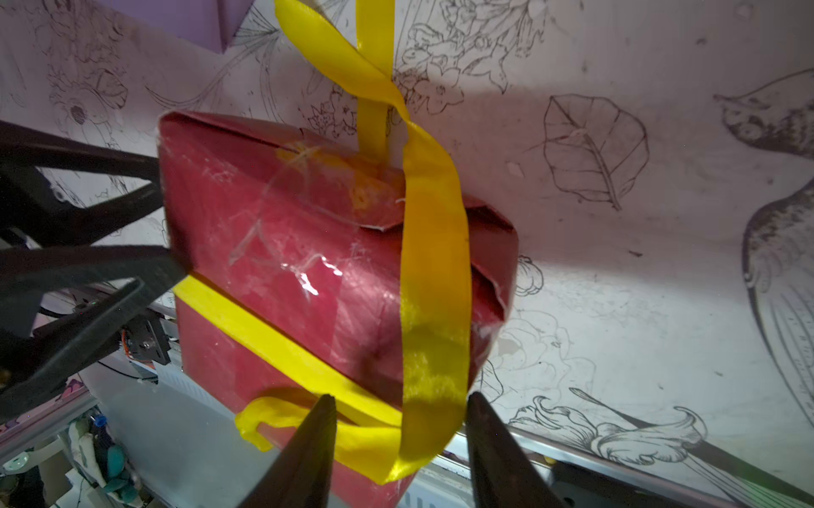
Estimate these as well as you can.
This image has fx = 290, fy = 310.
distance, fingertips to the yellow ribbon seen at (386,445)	0.017 m
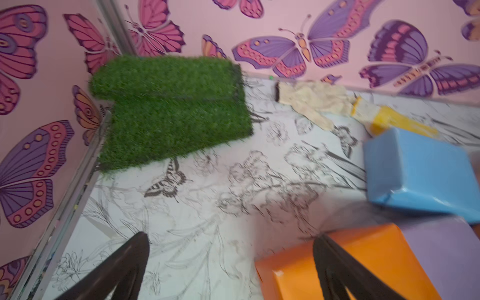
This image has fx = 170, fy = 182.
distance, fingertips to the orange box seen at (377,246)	0.218 m
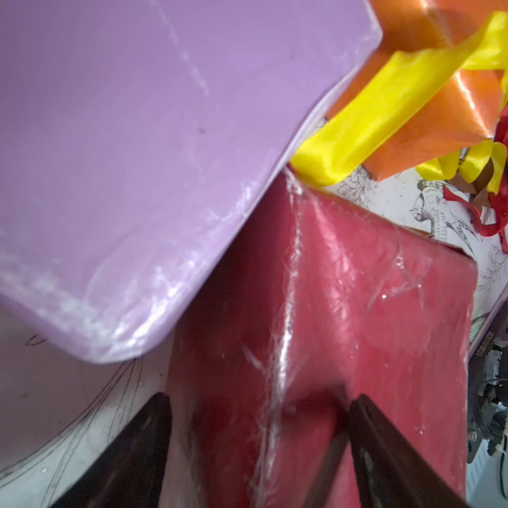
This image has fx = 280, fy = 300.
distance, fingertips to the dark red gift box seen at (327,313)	0.040 m
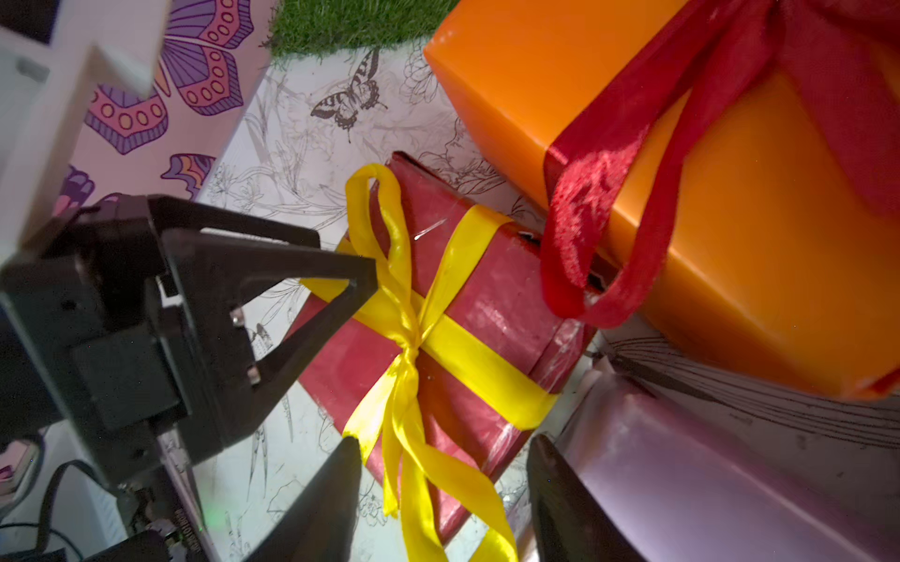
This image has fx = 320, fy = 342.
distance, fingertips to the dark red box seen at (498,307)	0.067 m
